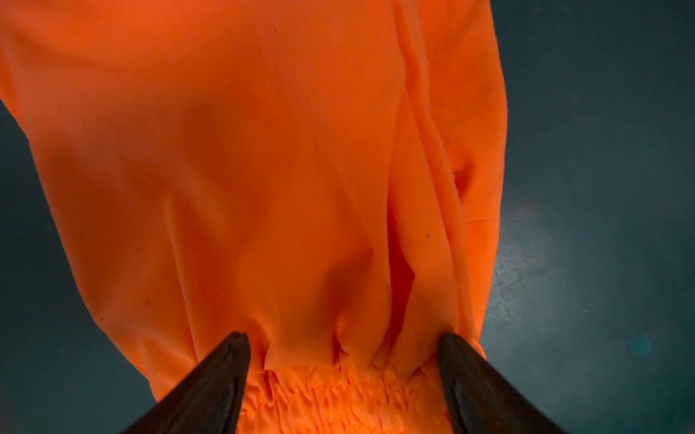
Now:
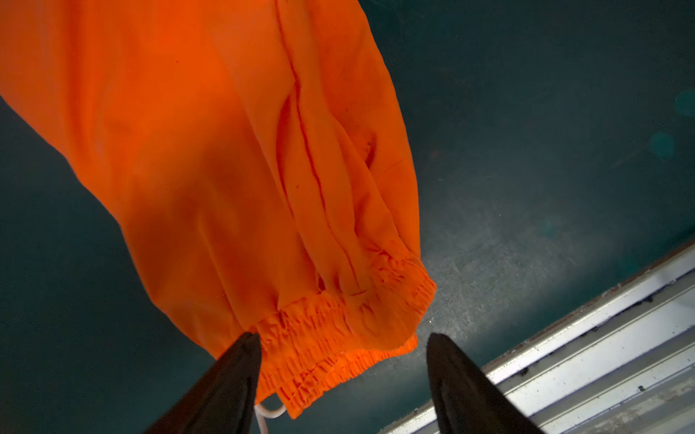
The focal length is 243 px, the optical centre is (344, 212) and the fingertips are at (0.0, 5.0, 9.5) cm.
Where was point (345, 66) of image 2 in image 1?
[439, 46]
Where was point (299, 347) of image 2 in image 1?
[288, 429]
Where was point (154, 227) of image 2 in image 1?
[100, 199]
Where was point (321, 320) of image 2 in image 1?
[329, 398]
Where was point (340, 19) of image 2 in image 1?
out of view
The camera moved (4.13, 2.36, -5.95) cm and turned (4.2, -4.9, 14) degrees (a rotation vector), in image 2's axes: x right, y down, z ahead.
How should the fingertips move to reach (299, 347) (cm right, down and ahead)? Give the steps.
In image 1: (288, 429)
Lens distortion: small
Corrected for the turn = (288, 429) rotated by (-4.2, 4.9, -14) degrees = (366, 467)
Parallax in y = 467 - 347 = 120 px
Pixels from centre = 467 - 212 = 255 px
Depth = (focal length * move down - pixels from centre * move ahead) / parallax = (243 * 2.36 - 255 * (-5.95)) / 120 = (573.48 - (-1517.25)) / 120 = 2090.73 / 120 = 17.4 cm
Right of the camera ~ -3.2 cm
Down from the camera ~ 9.1 cm
From the fingertips = (right, down, depth) - fingertips = (-3.2, 9.1, 17.4) - (0.0, 5.0, 9.5) = (-3.2, 4.1, 7.9) cm
Is that point where the fingertips would close? no
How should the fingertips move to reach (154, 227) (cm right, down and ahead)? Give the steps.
In image 1: (100, 199)
Lens distortion: small
Corrected for the turn = (100, 199) rotated by (-4.2, 4.9, -14) degrees = (143, 270)
Parallax in y = 270 - 227 = 43 px
Pixels from centre = 270 - 212 = 58 px
Depth = (focal length * move down - pixels from centre * move ahead) / parallax = (243 * 2.36 - 58 * (-5.95)) / 43 = (573.48 - (-345.1)) / 43 = 918.58 / 43 = 21.4 cm
Right of the camera = (x - centre x) * depth / focal length = (154 - 344) * 21.4 / 243 = -16.7 cm
Down from the camera = (y - centre y) * depth / focal length = (227 - 212) * 21.4 / 243 = 1.3 cm
From the fingertips = (right, down, depth) - fingertips = (-16.7, 1.3, 21.4) - (0.0, 5.0, 9.5) = (-16.7, -3.7, 11.9) cm
Is that point where the fingertips would close? no
